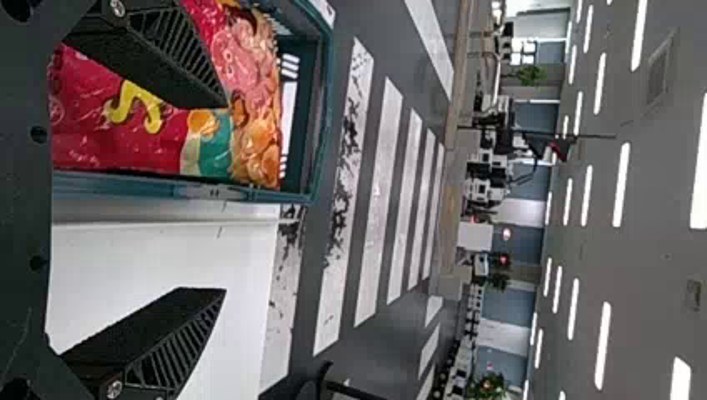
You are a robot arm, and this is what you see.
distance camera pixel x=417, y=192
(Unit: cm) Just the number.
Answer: 479.9
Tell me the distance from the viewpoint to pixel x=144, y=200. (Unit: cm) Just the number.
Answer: 39.3
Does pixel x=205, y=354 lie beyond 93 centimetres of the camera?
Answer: no
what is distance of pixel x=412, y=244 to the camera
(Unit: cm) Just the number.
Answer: 487.3
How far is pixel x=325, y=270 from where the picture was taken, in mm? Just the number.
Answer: 2548
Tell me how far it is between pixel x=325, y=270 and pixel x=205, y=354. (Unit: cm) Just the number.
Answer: 207.1
